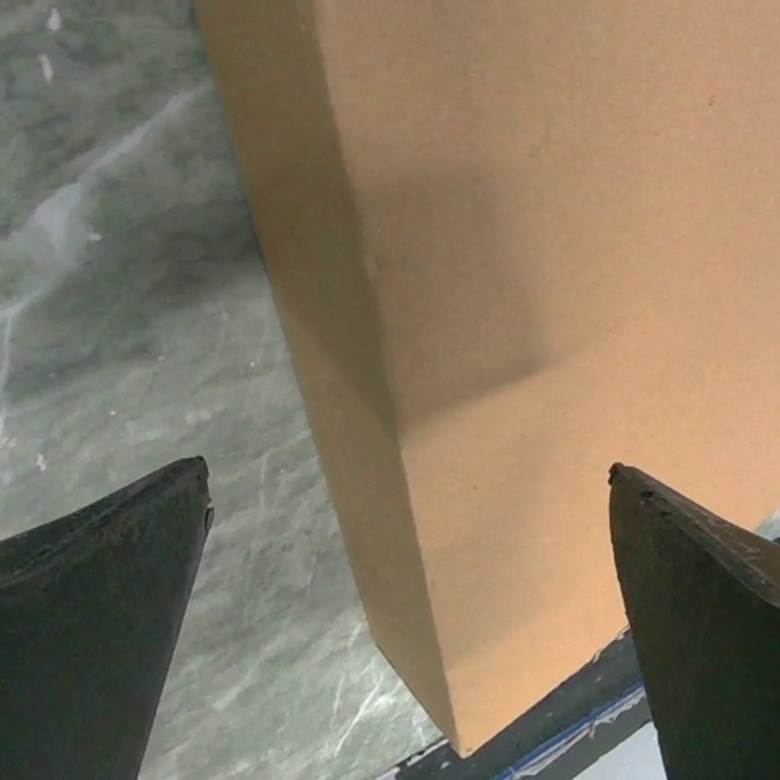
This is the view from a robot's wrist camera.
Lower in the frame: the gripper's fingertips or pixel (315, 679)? pixel (315, 679)
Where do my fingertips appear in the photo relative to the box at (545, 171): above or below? below
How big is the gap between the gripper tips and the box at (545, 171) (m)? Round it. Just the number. 0.07
